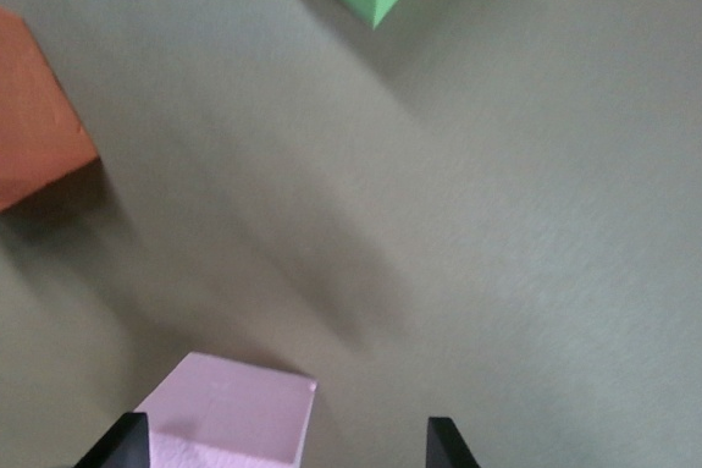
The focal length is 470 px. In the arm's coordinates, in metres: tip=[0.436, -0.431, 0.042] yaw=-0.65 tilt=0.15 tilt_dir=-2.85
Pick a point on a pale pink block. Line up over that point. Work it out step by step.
Pale pink block: pixel (230, 420)
Where the gripper would land: (289, 440)
Error right in the image ≈ -0.022 m
Error up in the image ≈ 0.004 m
Image right, in the arm's axes = (cos(yaw), sin(yaw)) = (cos(-0.65), sin(-0.65)) = (0.796, -0.605)
Image up, in the arm's axes = (-sin(yaw), cos(yaw)) = (0.605, 0.796)
Move = error right × image right + error up × image up = -0.022 × (0.796, -0.605) + 0.004 × (0.605, 0.796) = (-0.015, 0.016) m
Target = tip + move = (0.436, -0.431) + (-0.015, 0.016) = (0.421, -0.415) m
Length of the move = √((-0.015)² + 0.016²) = 0.022 m
Lined up to begin with (within 0.02 m)? 0.022 ≥ 0.02, so no
